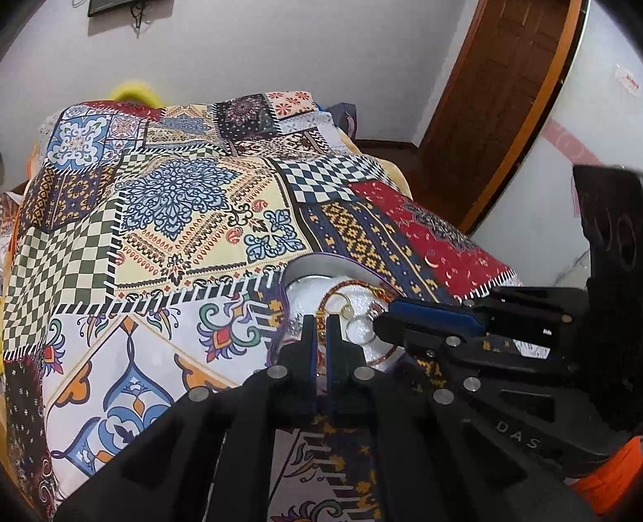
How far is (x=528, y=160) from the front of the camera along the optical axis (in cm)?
75.8

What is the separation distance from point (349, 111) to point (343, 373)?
57.07 inches

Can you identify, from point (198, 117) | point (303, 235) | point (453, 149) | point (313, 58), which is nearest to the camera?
point (303, 235)

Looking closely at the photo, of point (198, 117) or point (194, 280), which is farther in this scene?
point (198, 117)

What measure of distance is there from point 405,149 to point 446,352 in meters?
2.320

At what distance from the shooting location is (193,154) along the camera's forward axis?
38.2 cm

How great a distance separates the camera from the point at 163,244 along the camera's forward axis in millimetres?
188

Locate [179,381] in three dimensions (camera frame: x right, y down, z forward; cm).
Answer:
(-9.3, 7.9, 13.3)

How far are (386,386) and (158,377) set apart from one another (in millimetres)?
144

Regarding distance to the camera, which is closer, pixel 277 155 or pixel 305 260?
pixel 305 260

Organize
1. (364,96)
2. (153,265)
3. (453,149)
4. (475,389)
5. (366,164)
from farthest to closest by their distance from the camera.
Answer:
1. (453,149)
2. (364,96)
3. (366,164)
4. (153,265)
5. (475,389)

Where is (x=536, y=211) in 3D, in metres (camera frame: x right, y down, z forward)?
(0.916, -0.211, 0.781)

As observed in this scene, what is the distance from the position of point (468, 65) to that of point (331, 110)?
3.917 ft

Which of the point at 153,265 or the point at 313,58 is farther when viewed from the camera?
the point at 313,58

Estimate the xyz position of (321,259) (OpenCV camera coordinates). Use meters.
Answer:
(0.000, -0.001, 0.183)

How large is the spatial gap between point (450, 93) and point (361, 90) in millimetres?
771

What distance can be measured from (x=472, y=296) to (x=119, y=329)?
0.986 ft

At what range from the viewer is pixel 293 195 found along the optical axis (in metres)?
0.258

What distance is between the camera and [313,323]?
0.374 ft

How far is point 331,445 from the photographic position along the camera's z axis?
12.8 centimetres

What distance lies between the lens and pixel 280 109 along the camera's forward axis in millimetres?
550

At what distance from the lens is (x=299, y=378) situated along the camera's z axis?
3.05 inches

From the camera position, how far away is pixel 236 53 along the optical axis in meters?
0.880
